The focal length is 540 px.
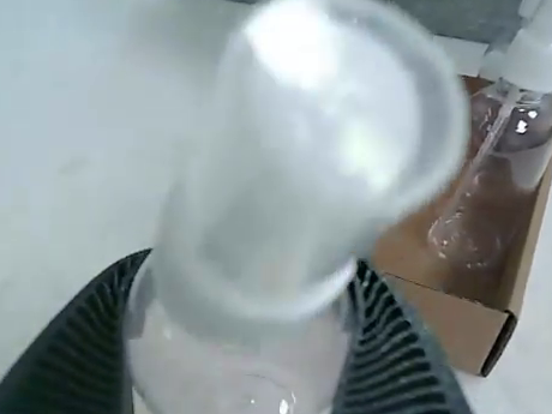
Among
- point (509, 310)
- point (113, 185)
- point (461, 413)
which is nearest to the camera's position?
point (461, 413)

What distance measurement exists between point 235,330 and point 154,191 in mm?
282

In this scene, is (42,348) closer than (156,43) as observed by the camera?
Yes

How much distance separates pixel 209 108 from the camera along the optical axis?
0.434m

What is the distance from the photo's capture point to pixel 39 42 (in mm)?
500

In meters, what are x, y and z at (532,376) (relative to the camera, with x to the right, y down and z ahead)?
(0.130, 0.086, 0.282)

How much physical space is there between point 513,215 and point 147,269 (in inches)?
9.91

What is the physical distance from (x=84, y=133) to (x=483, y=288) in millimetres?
303

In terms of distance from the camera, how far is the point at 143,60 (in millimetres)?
479

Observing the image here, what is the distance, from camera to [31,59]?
1.579ft

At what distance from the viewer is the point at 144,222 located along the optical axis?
356 mm

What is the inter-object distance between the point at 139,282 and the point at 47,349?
24 millimetres

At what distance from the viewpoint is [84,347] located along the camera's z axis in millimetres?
99

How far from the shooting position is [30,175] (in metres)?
0.385

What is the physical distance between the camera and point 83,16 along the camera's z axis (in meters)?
0.529

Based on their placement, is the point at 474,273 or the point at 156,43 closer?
the point at 474,273

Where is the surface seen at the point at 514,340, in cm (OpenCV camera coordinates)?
(12.6, 7.1, 29.4)
